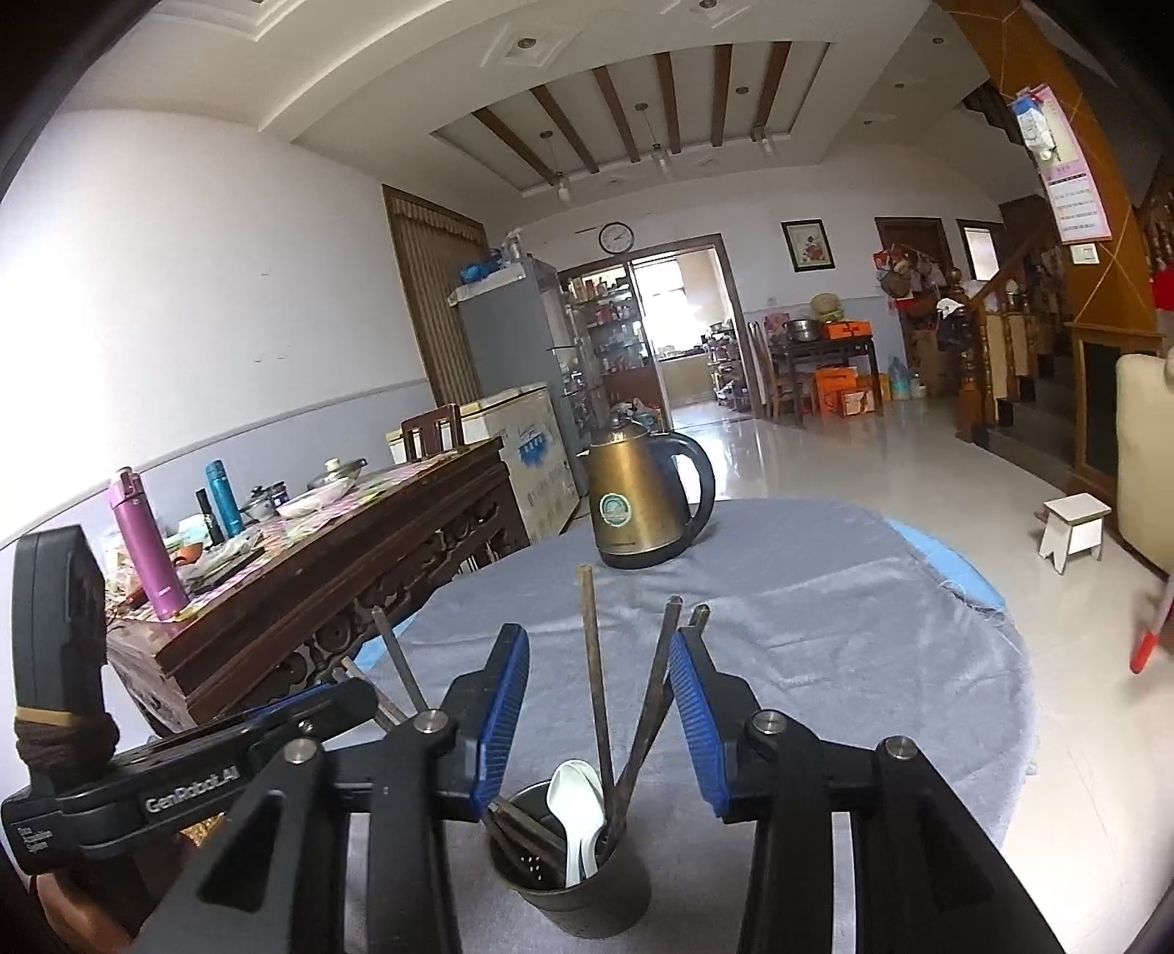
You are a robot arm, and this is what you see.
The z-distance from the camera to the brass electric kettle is 66.9 centimeters.
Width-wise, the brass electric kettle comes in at 19.4 centimeters.
